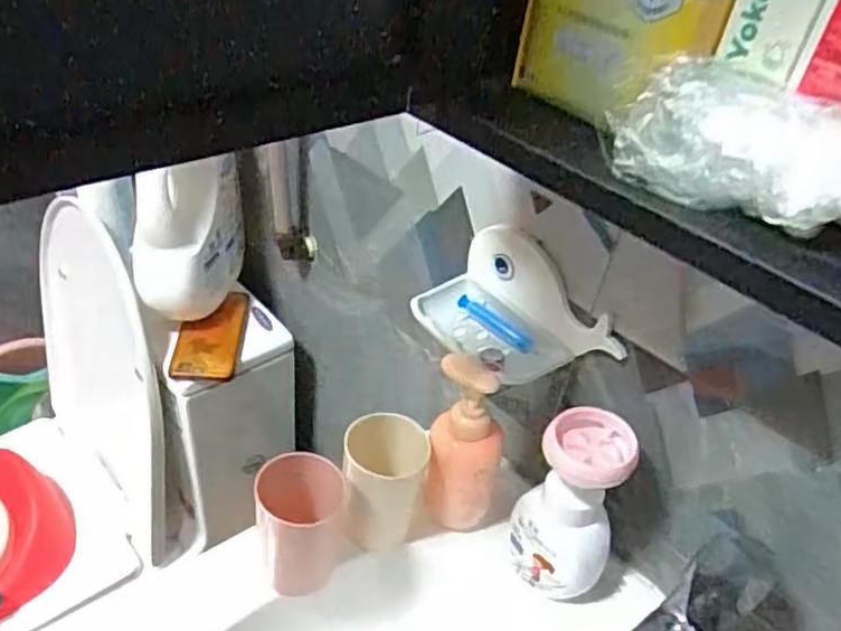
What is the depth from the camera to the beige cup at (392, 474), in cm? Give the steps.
Edge pixels: (386, 412), (386, 549)
Actual size across the line of sight ≈ 12.0 cm
Size in the image = 549 - 412 = 137 px
Focal length ≈ 730 px
Distance = focal length × actual size / size in the image = 730 × 12.0 / 137 = 63.9 cm
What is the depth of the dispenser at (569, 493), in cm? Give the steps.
Edge pixels: (602, 408), (544, 596)
Actual size across the line of sight ≈ 15.7 cm
Size in the image = √((602 - 544)² + (596 - 408)²) = 197 px
Distance = focal length × actual size / size in the image = 730 × 15.7 / 197 = 58.2 cm
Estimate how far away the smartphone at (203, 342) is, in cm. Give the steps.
Edge pixels: (232, 292), (210, 382)
Actual size across the line of sight ≈ 11.2 cm
Size in the image = √((232 - 210)² + (382 - 292)²) = 93 px
Distance = focal length × actual size / size in the image = 730 × 11.2 / 93 = 87.9 cm
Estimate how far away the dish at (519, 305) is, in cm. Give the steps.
Edge pixels: (487, 226), (622, 361)
Actual size across the line of sight ≈ 15.3 cm
Size in the image = √((622 - 487)² + (361 - 226)²) = 191 px
Distance = focal length × actual size / size in the image = 730 × 15.3 / 191 = 58.5 cm
